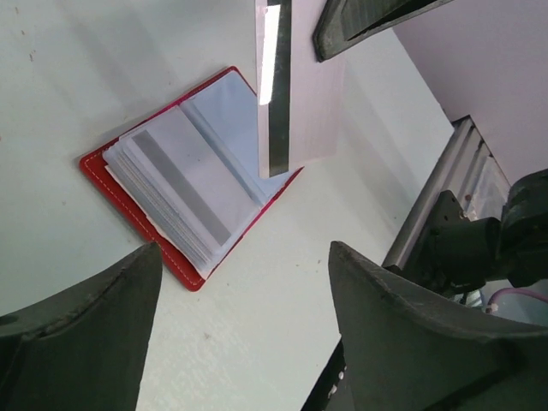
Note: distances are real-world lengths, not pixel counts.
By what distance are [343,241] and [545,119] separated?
44.9 cm

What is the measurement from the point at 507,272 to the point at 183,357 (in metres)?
0.300

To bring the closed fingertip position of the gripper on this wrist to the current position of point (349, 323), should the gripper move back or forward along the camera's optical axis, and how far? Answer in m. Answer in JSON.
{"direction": "back", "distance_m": 0.027}

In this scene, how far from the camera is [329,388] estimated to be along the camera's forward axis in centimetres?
27.5

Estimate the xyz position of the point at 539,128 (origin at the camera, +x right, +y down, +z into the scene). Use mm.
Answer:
(404, -117, 587)

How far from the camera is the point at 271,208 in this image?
0.291 meters

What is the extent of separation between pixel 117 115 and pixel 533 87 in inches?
23.40

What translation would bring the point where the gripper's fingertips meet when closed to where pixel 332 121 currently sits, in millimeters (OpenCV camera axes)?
(44, -64, 55)

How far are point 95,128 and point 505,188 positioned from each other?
2.101ft

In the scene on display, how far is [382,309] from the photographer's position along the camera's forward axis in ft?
0.306

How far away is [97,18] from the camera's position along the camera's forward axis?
24.1cm

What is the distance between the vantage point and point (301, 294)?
285 millimetres

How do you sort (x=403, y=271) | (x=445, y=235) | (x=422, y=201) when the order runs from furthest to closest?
1. (x=422, y=201)
2. (x=445, y=235)
3. (x=403, y=271)

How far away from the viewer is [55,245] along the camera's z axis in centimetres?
18.5

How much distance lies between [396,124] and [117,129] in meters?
0.345

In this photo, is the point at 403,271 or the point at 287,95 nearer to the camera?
the point at 287,95

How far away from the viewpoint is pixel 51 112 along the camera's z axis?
204mm

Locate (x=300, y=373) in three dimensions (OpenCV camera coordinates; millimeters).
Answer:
(19, 120, 263)

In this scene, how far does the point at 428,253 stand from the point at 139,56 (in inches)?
13.05

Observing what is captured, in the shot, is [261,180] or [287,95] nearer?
[287,95]

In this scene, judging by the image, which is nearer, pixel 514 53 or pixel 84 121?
pixel 84 121

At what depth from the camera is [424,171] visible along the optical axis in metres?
0.473

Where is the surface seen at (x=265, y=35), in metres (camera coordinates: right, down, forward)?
(-0.004, -0.073, 0.158)

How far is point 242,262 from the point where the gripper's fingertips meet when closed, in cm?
11.2

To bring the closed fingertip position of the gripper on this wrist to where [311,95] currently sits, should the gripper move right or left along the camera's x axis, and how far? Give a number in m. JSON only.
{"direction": "right", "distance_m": 0.030}

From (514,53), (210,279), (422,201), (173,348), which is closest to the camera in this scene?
(173,348)

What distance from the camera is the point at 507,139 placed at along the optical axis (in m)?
0.618
